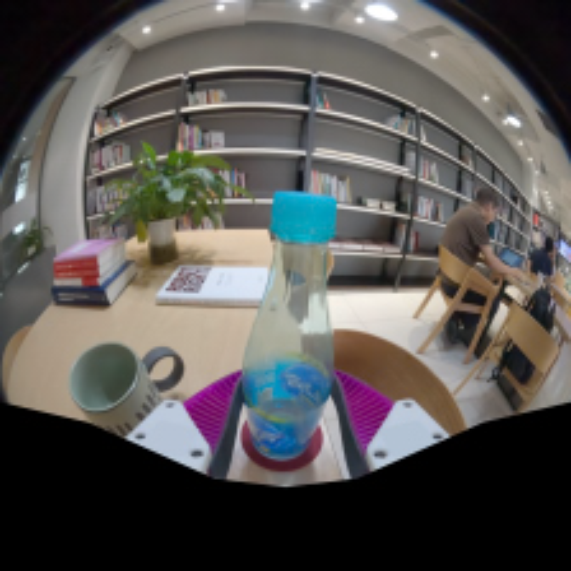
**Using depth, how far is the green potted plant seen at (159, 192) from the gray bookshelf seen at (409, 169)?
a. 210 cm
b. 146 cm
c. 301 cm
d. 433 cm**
a

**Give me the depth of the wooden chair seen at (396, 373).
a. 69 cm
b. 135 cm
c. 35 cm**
c

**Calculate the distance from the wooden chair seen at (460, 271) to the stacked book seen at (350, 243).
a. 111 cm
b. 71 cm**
a

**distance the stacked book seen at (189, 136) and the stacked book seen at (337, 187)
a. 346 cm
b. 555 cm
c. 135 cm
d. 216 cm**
c

